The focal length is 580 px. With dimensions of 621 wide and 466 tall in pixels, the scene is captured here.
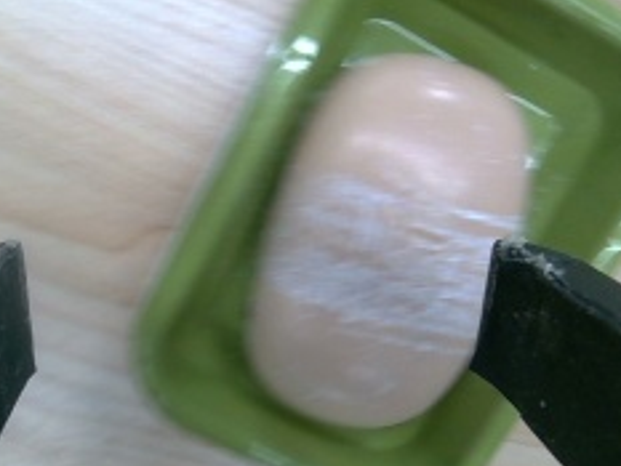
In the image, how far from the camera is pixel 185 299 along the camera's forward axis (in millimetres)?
123

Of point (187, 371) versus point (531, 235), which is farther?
point (531, 235)

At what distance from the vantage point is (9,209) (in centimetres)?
15.1

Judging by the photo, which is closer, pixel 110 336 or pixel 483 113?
pixel 483 113

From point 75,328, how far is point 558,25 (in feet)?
0.475

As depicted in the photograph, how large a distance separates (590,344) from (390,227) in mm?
50

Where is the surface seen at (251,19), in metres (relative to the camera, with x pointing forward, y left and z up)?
(0.154, 0.016, 0.056)

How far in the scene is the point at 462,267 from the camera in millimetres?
117

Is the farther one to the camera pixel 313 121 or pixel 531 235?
pixel 531 235

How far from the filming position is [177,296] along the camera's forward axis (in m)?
0.121

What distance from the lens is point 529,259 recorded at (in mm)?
94

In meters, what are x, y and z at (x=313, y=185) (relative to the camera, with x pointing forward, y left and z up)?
(0.122, 0.000, 0.010)

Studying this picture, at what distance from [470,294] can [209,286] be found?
0.196 feet

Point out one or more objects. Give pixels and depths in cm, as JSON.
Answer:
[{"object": "pale oblong bar", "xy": [393, 227], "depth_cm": 12.4}]

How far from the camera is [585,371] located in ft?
0.265

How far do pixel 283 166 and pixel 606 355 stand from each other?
73mm

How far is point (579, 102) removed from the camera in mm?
164

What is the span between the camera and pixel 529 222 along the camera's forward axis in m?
0.166
